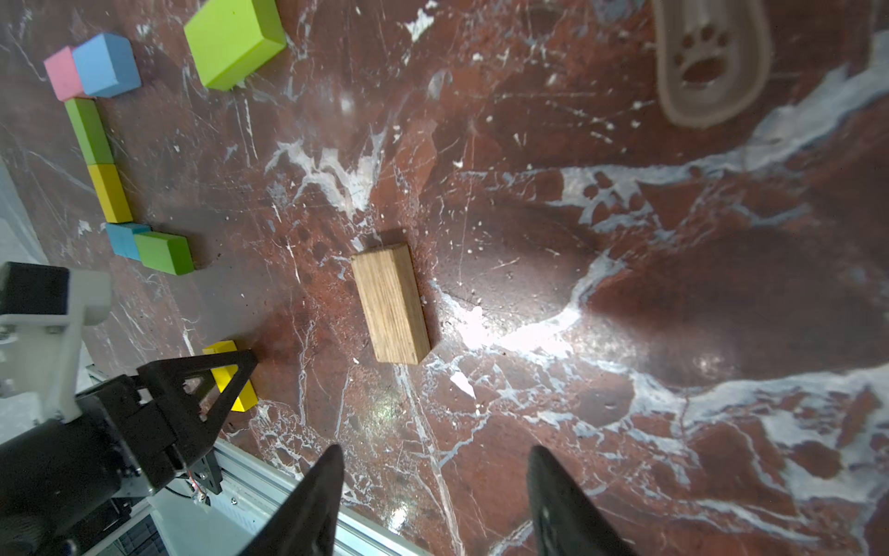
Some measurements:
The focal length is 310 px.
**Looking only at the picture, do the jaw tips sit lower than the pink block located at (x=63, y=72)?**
Yes.

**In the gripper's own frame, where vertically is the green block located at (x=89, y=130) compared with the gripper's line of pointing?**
7.4 cm up in the wrist view.

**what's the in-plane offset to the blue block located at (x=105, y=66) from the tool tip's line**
Approximately 24.1 cm left and 11.6 cm up.

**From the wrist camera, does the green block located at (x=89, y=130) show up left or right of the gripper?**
Left, no doubt.

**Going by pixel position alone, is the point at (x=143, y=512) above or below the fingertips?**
In the frame, the point at (x=143, y=512) is below the fingertips.

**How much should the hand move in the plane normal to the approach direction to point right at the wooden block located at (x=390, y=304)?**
2.5 cm left and 0.3 cm up, then it's aligned.

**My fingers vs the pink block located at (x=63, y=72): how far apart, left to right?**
That's 31.0 cm left.

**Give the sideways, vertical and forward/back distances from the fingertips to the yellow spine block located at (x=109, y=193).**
Travel 30.8 cm left, 2.4 cm up and 23.1 cm forward.

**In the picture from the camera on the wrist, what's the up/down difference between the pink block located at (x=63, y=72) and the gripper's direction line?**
Around 11.5 cm up, I think.

